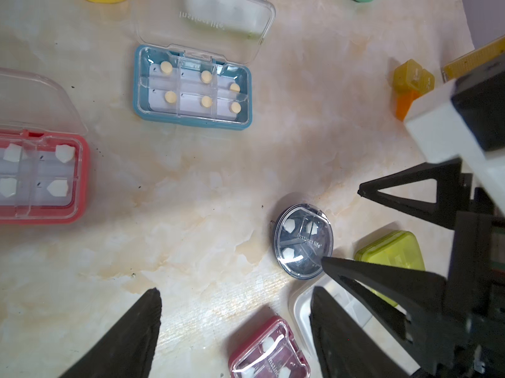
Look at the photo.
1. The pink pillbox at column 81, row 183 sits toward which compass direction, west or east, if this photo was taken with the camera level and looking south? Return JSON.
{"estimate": "east"}
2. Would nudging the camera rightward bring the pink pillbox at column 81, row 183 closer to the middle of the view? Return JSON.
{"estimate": "no"}
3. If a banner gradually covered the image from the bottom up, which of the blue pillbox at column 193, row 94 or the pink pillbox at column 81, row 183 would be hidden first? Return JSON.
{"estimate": "the pink pillbox"}
